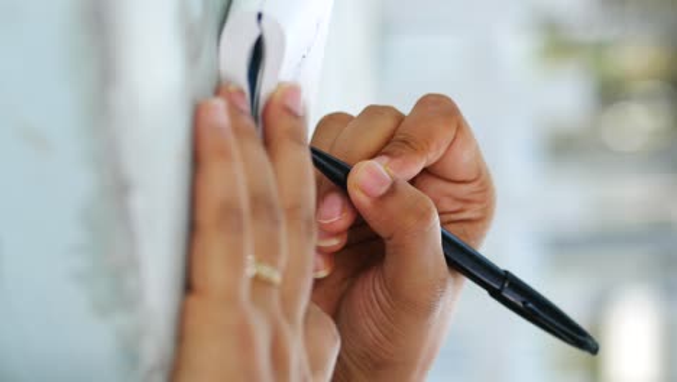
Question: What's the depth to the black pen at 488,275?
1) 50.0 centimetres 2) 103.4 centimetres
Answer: 1

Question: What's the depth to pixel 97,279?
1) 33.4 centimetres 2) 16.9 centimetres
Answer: 1

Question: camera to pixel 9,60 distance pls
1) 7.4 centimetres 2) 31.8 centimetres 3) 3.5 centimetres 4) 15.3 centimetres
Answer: 2

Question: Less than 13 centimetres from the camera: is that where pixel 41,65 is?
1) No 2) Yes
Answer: 1

